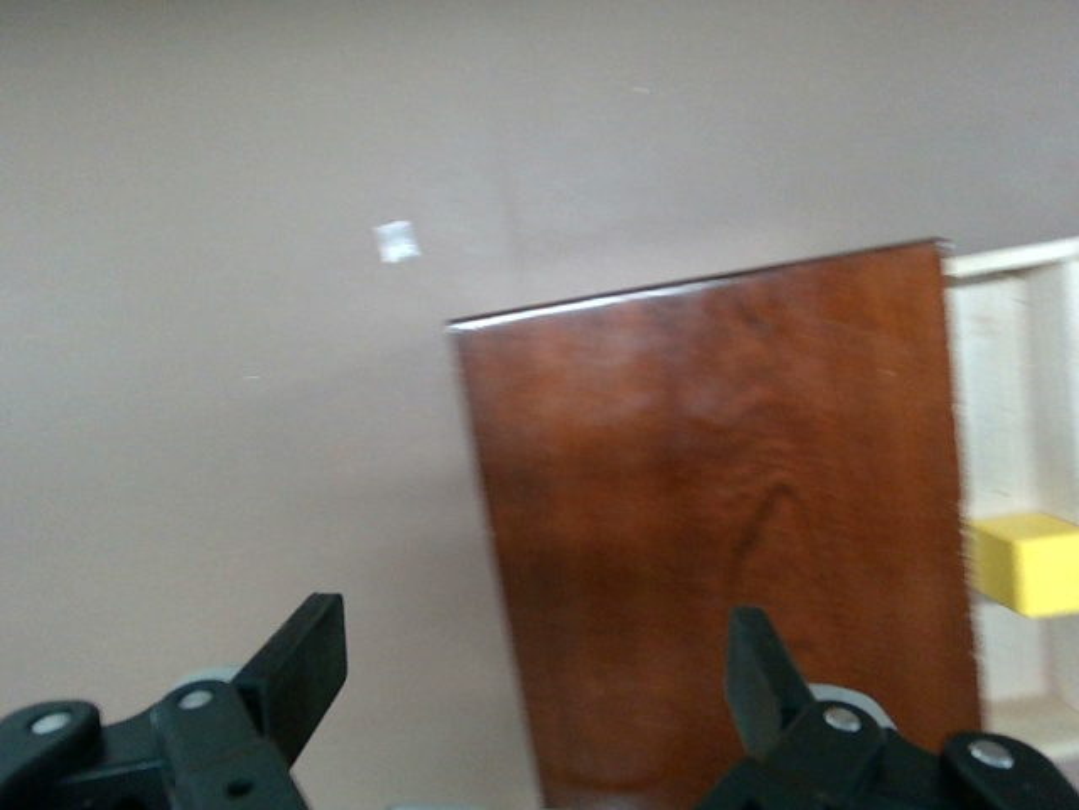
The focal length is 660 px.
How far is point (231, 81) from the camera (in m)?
0.52
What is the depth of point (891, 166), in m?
0.53
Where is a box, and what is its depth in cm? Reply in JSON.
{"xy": [724, 505], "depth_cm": 34.7}
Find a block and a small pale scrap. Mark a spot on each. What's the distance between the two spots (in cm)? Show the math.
Block: pixel (1030, 562), depth: about 41.7 cm
Small pale scrap: pixel (397, 243), depth: about 53.4 cm
Offset in the image plane: about 49.4 cm
Depth offset = 53.4 - 41.7 = 11.7 cm
Total distance = sqrt(offset in the image plane^2 + depth offset^2) = sqrt(49.4^2 + 11.7^2) = 50.8 cm
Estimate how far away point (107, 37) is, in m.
0.51
